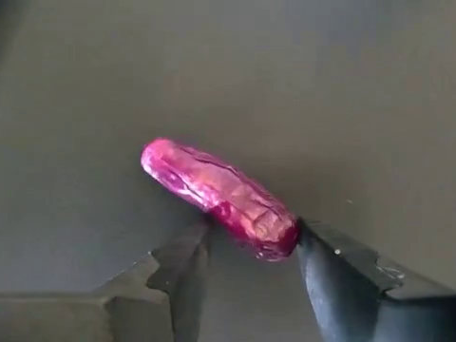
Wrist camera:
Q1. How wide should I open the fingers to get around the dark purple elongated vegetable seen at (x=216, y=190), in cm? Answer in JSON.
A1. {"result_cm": 1.6}

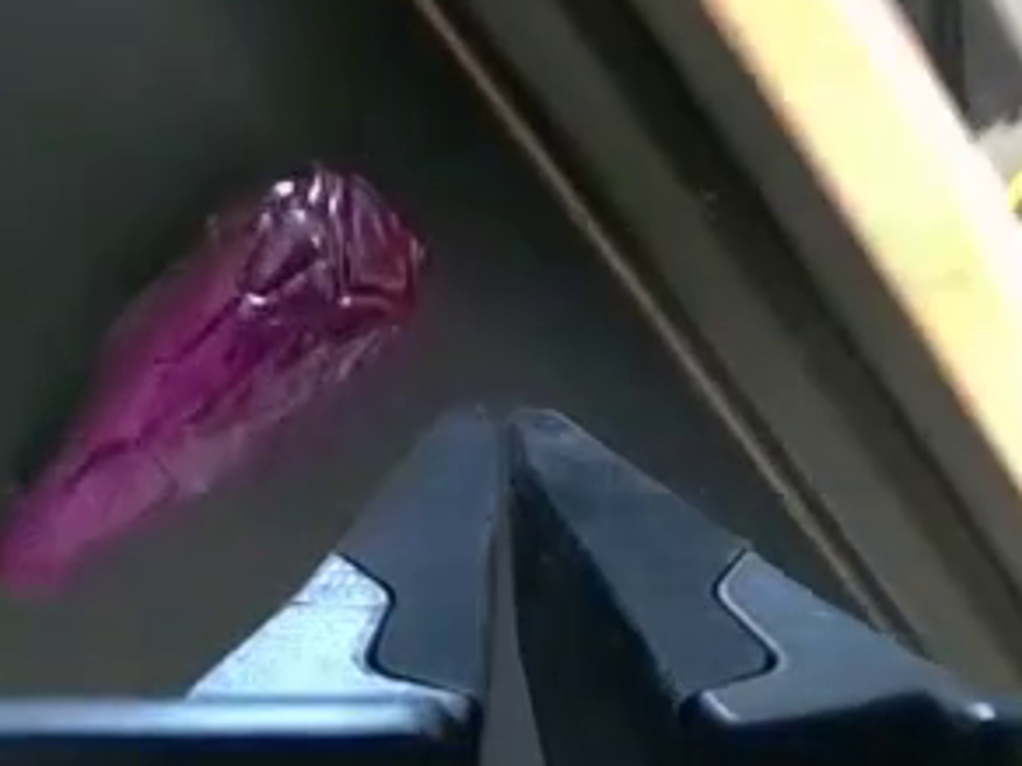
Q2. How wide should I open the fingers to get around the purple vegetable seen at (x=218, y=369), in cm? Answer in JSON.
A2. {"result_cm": 2.2}

